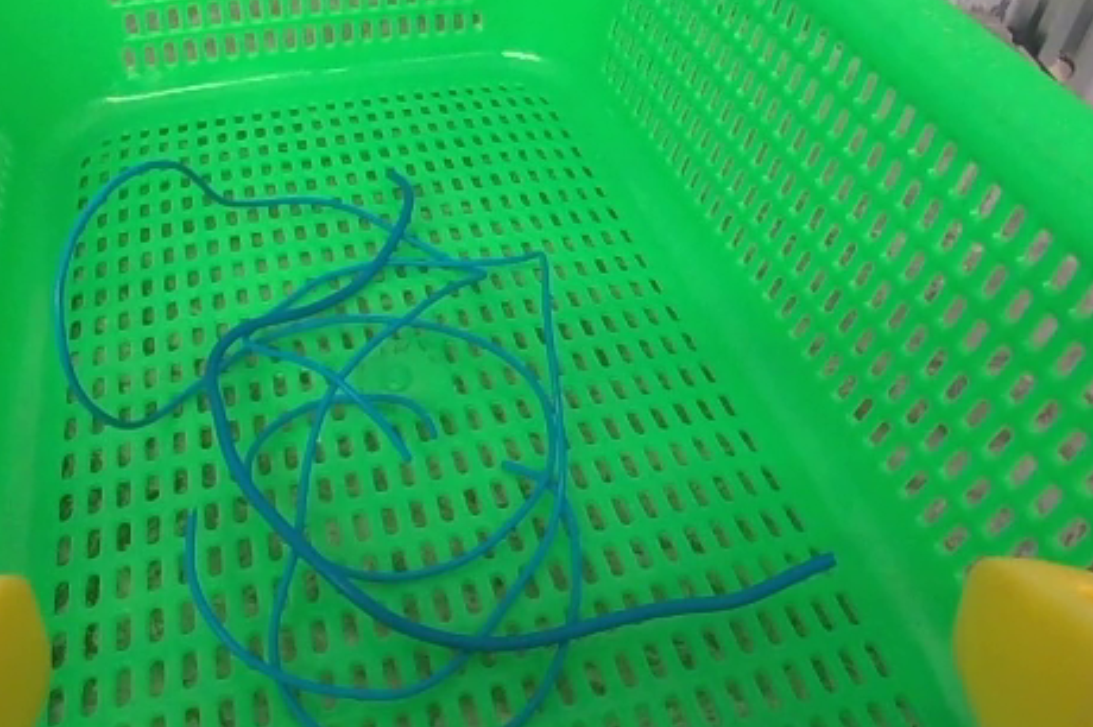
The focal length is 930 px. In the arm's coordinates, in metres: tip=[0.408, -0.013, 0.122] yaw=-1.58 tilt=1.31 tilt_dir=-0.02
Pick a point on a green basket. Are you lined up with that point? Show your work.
Green basket: at (844, 238)
Going straight down, the gripper lands: below the image
Gap right in the image ≈ 0.087 m
Gap up in the image ≈ 0.126 m
Image right, in the arm's axes = (cos(yaw), sin(yaw)) = (cos(-1.58), sin(-1.58)) = (-0.009, -1.000)
Image up, in the arm's axes = (-sin(yaw), cos(yaw)) = (1.000, -0.009)
Move = gap right × image right + gap up × image up = 0.087 × (-0.009, -1.000) + 0.126 × (1.000, -0.009) = (0.125, -0.088) m
Goal = tip + move = (0.408, -0.013) + (0.125, -0.088) = (0.533, -0.101) m
Length of the move = √(0.125² + (-0.088)²) = 0.153 m
Lined up (within 0.02 m)? 0.153 ≥ 0.02, so no
